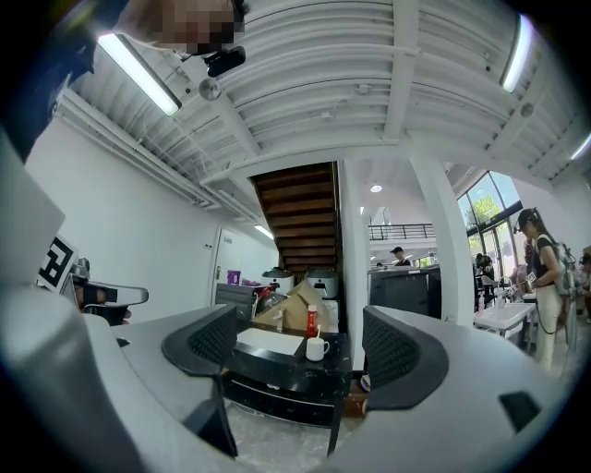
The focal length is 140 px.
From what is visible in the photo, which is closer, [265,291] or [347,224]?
[265,291]

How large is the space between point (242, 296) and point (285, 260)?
195.9 centimetres

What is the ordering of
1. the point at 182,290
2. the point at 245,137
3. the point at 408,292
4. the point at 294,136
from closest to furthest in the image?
1. the point at 408,292
2. the point at 245,137
3. the point at 294,136
4. the point at 182,290

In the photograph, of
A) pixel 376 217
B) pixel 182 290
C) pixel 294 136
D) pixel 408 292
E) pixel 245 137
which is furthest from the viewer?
pixel 376 217

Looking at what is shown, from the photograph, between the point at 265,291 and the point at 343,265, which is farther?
the point at 343,265

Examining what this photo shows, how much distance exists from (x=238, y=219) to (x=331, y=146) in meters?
2.74

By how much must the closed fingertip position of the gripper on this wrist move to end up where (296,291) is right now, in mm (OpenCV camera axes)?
(20, 534, 1354)

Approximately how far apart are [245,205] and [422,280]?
9.972 feet

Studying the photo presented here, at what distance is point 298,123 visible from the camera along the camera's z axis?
52.12 inches

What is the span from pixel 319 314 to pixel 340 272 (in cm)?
208.0

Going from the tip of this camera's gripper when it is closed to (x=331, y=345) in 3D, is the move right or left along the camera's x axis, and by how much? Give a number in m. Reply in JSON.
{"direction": "right", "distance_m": 0.218}

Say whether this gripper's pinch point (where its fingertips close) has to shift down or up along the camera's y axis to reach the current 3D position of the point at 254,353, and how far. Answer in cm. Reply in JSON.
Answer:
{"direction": "down", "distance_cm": 53.3}

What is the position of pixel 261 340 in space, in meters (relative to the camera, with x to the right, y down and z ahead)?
(-0.216, 0.655, 0.757)

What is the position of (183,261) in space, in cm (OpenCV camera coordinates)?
(-203.8, 44.1, 211.0)

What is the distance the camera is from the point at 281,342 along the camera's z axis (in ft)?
2.46

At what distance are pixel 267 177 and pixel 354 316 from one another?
7.047ft

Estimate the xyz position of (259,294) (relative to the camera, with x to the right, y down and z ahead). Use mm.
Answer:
(-371, 573, 1328)

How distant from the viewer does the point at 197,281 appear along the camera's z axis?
7.732ft

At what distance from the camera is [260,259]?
15.065ft

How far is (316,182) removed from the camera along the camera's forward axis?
2029mm

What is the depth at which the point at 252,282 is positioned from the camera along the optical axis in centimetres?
178.1

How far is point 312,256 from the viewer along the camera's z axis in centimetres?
304.5

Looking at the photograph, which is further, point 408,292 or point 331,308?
point 331,308

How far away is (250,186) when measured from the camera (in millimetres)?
2084

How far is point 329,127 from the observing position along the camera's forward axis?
1345mm

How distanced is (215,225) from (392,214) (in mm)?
7309

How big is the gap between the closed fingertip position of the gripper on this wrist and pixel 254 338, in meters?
0.94
